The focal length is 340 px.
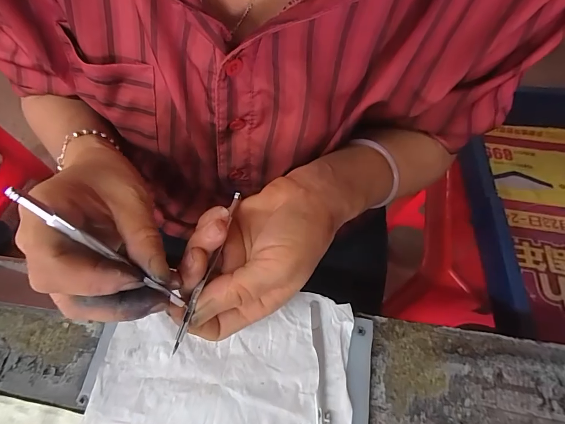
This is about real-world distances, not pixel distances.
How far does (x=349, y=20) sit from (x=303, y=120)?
0.070 metres

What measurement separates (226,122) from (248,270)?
0.379ft

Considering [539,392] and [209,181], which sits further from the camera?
[209,181]

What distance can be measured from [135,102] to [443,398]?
30.7cm

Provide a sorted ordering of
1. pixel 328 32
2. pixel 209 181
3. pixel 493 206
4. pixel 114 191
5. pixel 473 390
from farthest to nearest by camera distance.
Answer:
pixel 493 206
pixel 209 181
pixel 473 390
pixel 328 32
pixel 114 191

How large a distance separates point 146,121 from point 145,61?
0.158 feet

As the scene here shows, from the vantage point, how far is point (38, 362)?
0.243m

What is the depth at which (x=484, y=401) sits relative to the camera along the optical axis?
0.247 m

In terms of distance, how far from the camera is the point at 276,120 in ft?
0.840

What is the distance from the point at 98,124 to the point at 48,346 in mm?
190

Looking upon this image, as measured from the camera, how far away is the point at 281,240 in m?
0.204

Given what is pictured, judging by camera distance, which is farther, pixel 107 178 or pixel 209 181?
pixel 209 181

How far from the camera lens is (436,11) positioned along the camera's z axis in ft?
0.626

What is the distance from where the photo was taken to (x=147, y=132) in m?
0.268

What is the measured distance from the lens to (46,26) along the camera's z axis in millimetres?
216

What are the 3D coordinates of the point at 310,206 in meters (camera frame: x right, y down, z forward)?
(0.016, -0.004, 0.221)

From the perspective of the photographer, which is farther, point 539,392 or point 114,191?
point 539,392

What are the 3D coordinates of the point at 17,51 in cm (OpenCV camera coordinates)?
(-20.8, -12.6, 23.9)

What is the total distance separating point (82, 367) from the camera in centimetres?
24.3

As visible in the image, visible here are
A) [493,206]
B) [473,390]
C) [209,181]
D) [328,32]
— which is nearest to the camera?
[328,32]

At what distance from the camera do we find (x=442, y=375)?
0.830 feet

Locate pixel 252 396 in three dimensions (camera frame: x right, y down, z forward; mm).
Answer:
(-22, 123, 229)

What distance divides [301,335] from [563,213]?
47.9 centimetres
